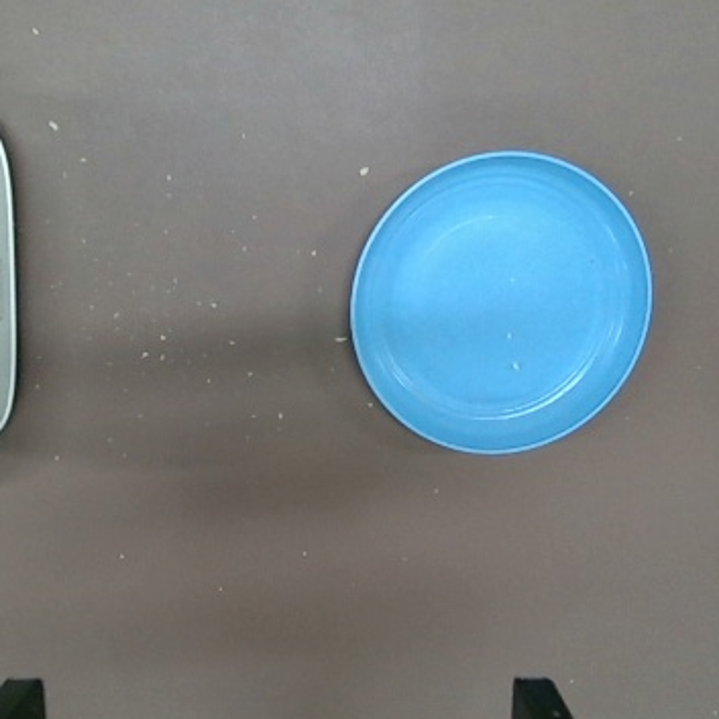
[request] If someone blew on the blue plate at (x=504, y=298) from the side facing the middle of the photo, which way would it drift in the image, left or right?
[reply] Right
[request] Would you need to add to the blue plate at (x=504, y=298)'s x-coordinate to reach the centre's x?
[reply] No
